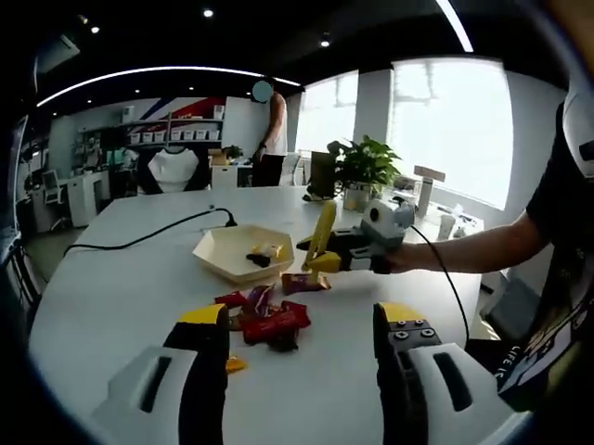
Distance of the spot at [390, 105] from the lens?
Answer:
About 2.153 m from the camera.
Distance of the spot at [209, 99] from the lens?
Answer:
About 3.875 m from the camera.
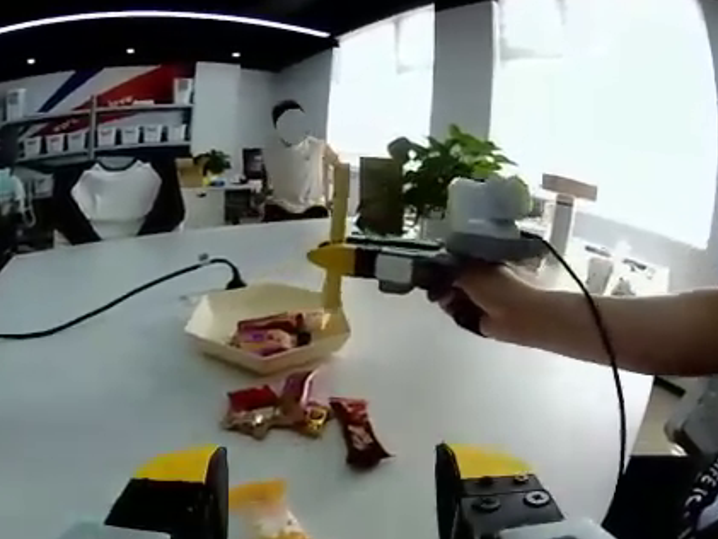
Distance of the spot at [94, 103] from the lens?
Answer:
About 3.262 m from the camera.
Distance of the spot at [149, 399] from the lens?
Answer:
About 0.286 m from the camera.
